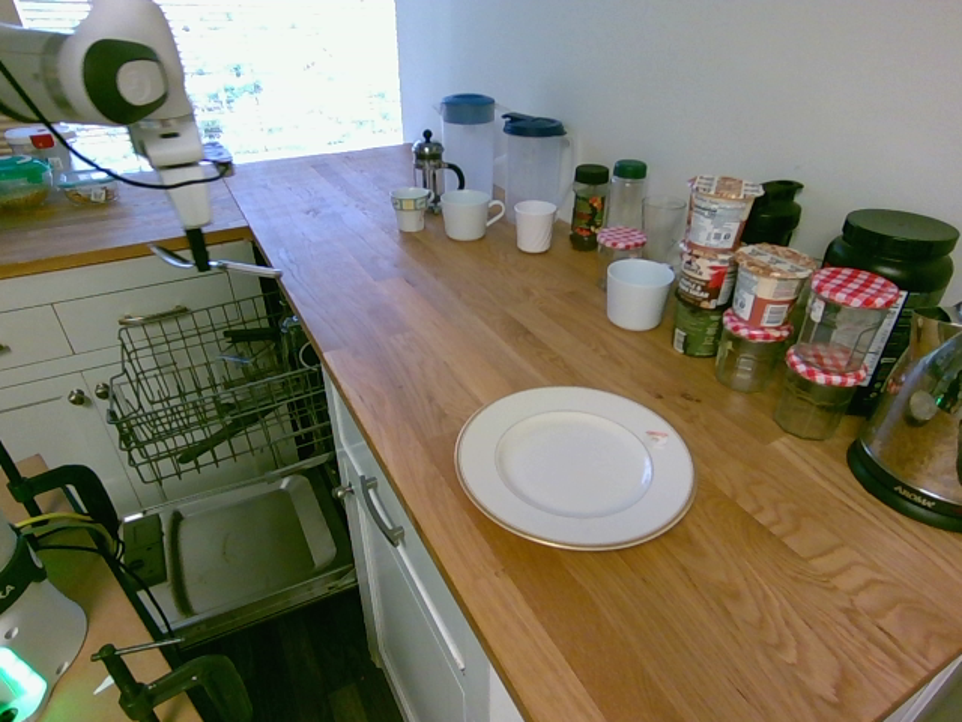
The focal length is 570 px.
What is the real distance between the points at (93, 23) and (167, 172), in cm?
16.1
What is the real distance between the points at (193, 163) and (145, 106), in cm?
8.6
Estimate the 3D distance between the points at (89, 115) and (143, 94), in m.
0.061
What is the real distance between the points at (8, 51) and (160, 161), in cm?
16.5
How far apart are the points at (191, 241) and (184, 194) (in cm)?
12.3
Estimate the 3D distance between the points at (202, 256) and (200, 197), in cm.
14.3
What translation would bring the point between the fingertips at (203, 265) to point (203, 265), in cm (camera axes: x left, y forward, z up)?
-0.5, -1.0, -0.2
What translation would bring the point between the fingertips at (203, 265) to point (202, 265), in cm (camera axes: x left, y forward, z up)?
-0.3, -1.1, -0.2
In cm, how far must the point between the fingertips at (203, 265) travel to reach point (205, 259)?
1.8
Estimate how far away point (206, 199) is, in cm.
73.2
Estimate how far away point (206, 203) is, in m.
0.734
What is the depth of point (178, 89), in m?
0.714
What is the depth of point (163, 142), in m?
0.702
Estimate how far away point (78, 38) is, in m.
0.597
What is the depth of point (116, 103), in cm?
62.0
